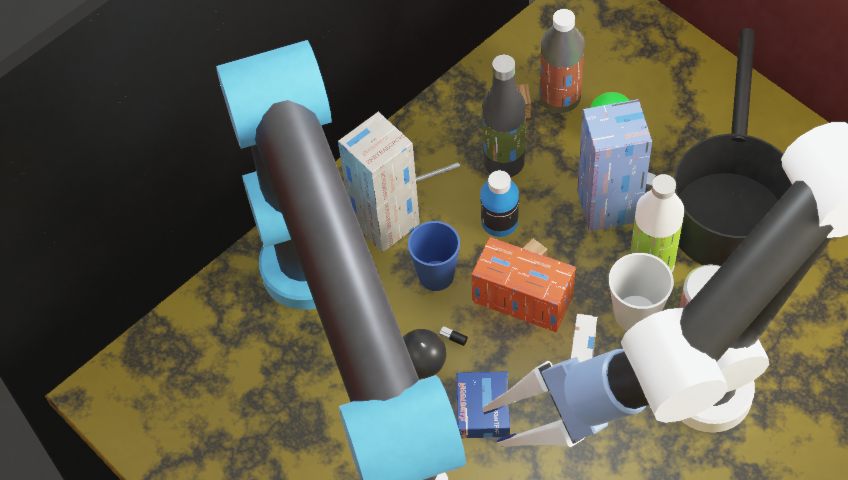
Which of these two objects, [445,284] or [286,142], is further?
[445,284]

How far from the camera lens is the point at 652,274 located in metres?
2.120

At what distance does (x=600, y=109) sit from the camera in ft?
6.863

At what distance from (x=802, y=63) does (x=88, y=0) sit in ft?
3.602

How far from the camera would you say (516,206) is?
7.176 ft

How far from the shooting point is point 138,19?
6.612ft

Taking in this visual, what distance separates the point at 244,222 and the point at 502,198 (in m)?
0.541

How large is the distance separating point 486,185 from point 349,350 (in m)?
0.586

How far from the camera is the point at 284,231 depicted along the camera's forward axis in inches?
79.72

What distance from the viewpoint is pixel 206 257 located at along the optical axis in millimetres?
2511

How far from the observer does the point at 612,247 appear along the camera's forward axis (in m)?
2.213

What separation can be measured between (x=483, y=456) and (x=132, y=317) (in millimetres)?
687

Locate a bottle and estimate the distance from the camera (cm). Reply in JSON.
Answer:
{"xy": [504, 120], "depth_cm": 216.1}

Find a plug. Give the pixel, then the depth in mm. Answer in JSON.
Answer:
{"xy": [453, 336], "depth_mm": 2137}

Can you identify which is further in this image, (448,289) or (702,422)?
(448,289)

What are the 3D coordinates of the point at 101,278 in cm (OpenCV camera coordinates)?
(-47.6, 5.7, 232.8)

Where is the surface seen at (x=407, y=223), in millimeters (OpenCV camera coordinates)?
(-23, -23, 2218)

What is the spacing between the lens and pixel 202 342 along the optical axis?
2.163 metres

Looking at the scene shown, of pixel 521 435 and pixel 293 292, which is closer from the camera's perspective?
pixel 521 435
